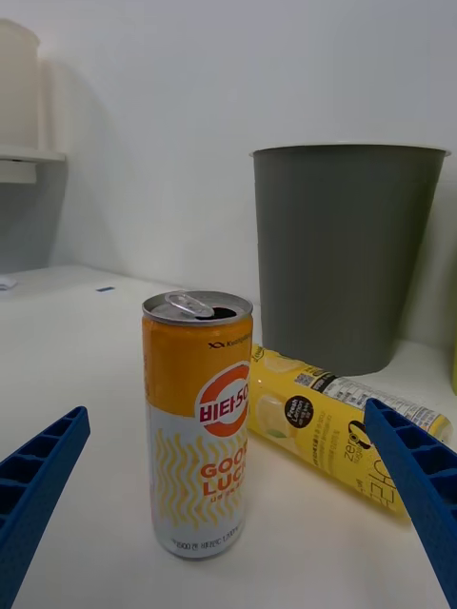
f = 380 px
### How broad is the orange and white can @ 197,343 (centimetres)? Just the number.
4.8

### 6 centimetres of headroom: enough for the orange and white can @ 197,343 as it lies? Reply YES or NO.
NO

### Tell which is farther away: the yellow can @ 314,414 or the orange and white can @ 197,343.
yellow can

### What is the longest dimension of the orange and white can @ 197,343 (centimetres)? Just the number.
13.7

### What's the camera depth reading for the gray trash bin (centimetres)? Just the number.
34.2

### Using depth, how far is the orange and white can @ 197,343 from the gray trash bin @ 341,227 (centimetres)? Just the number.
23.8

